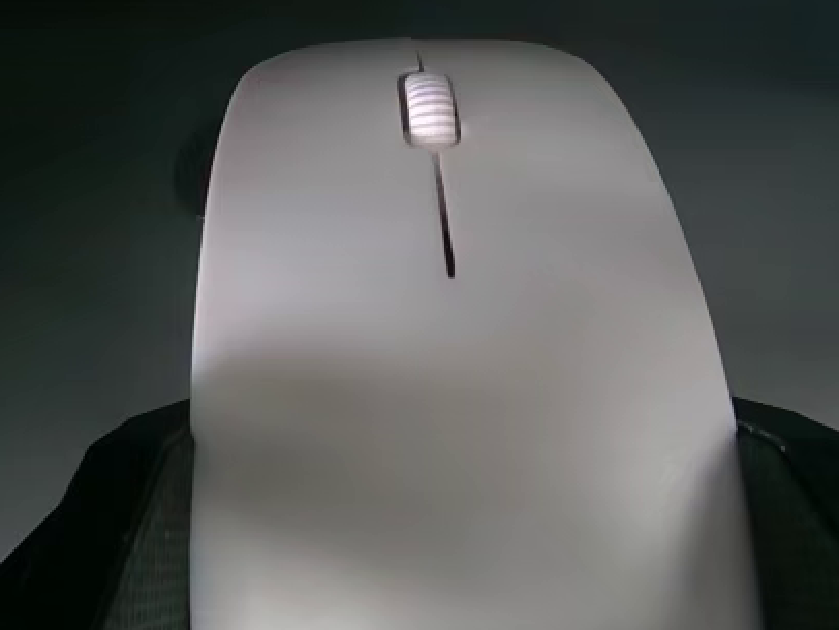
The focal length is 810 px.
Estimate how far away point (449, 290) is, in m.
0.09
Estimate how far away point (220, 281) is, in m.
0.09
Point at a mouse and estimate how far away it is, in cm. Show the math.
Pixel: (474, 589)
Endpoints: (195, 440), (732, 440)
Span in the image = 732 - 195 = 537 px
Physical span ~ 5.4 cm
Distance from the camera = focal length * physical span / span in the image = 810 * 5.4 / 537 = 8.1 cm
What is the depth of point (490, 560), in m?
0.08
